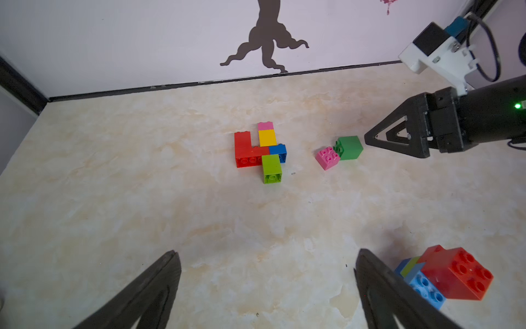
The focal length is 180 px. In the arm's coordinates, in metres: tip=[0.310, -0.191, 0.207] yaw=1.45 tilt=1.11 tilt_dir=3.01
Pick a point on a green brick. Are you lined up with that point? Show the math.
Green brick: pixel (272, 173)
Where the gripper would land, going straight down: (262, 288)
Error right in the image ~ 0.017 m
Error up in the image ~ 0.152 m
Image right, in the arm's axes = (cos(yaw), sin(yaw)) = (cos(1.45), sin(1.45)) = (0.121, 0.993)
Image up, in the arm's axes = (-sin(yaw), cos(yaw)) = (-0.993, 0.121)
Move = error right * image right + error up * image up = 0.017 * (0.121, 0.993) + 0.152 * (-0.993, 0.121) = (-0.149, 0.035) m
New position = tip + move = (0.310, -0.191) + (-0.149, 0.035) = (0.161, -0.156) m
Length of the move = sqrt((-0.149)**2 + 0.035**2) = 0.153 m
Lined up (within 0.02 m)? 0.153 >= 0.02, so no
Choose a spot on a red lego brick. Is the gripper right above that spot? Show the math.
Red lego brick: pixel (453, 271)
Where the gripper would land, going straight down: (262, 288)
Error right in the image ~ 0.196 m
Error up in the image ~ 0.008 m
Image right, in the arm's axes = (cos(yaw), sin(yaw)) = (cos(1.45), sin(1.45)) = (0.121, 0.993)
Image up, in the arm's axes = (-sin(yaw), cos(yaw)) = (-0.993, 0.121)
Move = error right * image right + error up * image up = 0.196 * (0.121, 0.993) + 0.008 * (-0.993, 0.121) = (0.016, 0.196) m
New position = tip + move = (0.310, -0.191) + (0.016, 0.196) = (0.326, 0.005) m
Length of the move = sqrt(0.016**2 + 0.196**2) = 0.197 m
Lined up (within 0.02 m)? 0.197 >= 0.02, so no
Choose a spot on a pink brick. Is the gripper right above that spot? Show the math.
Pink brick: pixel (327, 158)
Where the gripper would land, going straight down: (262, 288)
Error right in the image ~ 0.121 m
Error up in the image ~ 0.188 m
Image right, in the arm's axes = (cos(yaw), sin(yaw)) = (cos(1.45), sin(1.45)) = (0.121, 0.993)
Image up, in the arm's axes = (-sin(yaw), cos(yaw)) = (-0.993, 0.121)
Move = error right * image right + error up * image up = 0.121 * (0.121, 0.993) + 0.188 * (-0.993, 0.121) = (-0.172, 0.143) m
New position = tip + move = (0.310, -0.191) + (-0.172, 0.143) = (0.138, -0.048) m
Length of the move = sqrt((-0.172)**2 + 0.143**2) = 0.224 m
Lined up (within 0.02 m)? 0.224 >= 0.02, so no
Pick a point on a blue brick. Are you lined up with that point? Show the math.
Blue brick: pixel (276, 150)
Where the gripper would land, going straight down: (262, 288)
Error right in the image ~ 0.025 m
Error up in the image ~ 0.197 m
Image right, in the arm's axes = (cos(yaw), sin(yaw)) = (cos(1.45), sin(1.45)) = (0.121, 0.993)
Image up, in the arm's axes = (-sin(yaw), cos(yaw)) = (-0.993, 0.121)
Move = error right * image right + error up * image up = 0.025 * (0.121, 0.993) + 0.197 * (-0.993, 0.121) = (-0.193, 0.049) m
New position = tip + move = (0.310, -0.191) + (-0.193, 0.049) = (0.117, -0.142) m
Length of the move = sqrt((-0.193)**2 + 0.049**2) = 0.199 m
Lined up (within 0.02 m)? 0.199 >= 0.02, so no
